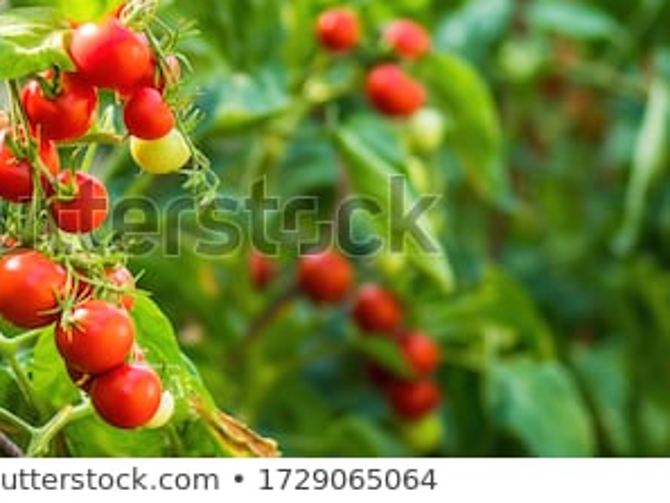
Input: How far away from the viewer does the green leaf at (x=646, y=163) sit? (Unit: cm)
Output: Roughly 190.5 cm from the viewpoint.
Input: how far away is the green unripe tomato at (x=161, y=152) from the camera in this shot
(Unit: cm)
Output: The green unripe tomato at (x=161, y=152) sits about 109.5 cm away.
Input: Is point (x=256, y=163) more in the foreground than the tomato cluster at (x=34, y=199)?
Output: No.
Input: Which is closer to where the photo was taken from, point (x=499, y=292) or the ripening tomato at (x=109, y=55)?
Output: The ripening tomato at (x=109, y=55) is the nearer one.
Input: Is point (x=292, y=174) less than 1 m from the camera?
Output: No.
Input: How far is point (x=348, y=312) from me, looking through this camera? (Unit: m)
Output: Close to 1.951 m.
